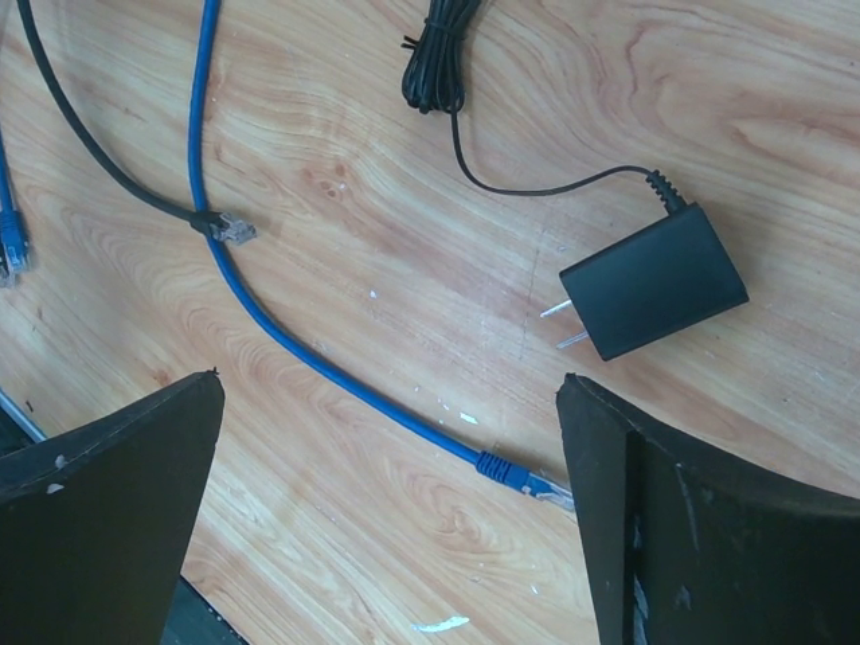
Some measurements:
| sideways move to the black plug @ (x=659, y=282) | 86 mm right. |
| the black plug @ (x=659, y=282) distance to camera | 181 mm. |
